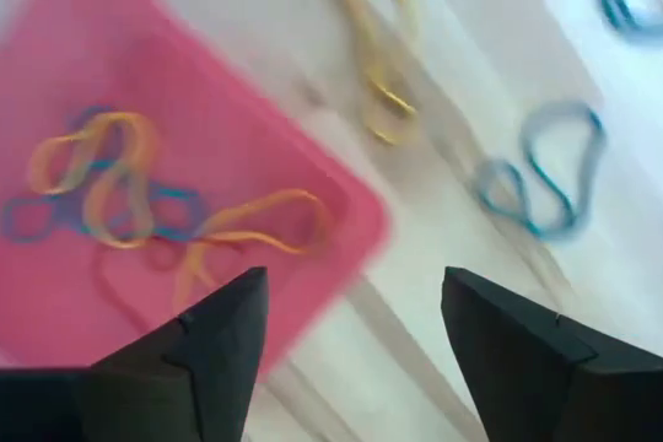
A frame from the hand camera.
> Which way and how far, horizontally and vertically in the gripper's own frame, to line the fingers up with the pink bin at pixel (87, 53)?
left 0.150 m, up 0.066 m
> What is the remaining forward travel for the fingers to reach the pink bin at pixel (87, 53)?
0.156 m
